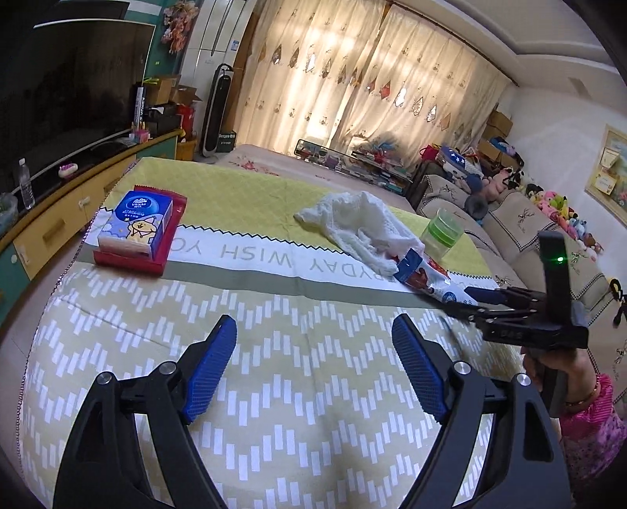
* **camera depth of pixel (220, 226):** 23.5 centimeters
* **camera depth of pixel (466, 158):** 214.7 centimeters
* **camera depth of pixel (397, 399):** 15.2 centimeters
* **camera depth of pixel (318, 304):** 20.2 centimeters
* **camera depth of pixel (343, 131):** 248.0 centimeters
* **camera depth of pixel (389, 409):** 14.4 centimeters
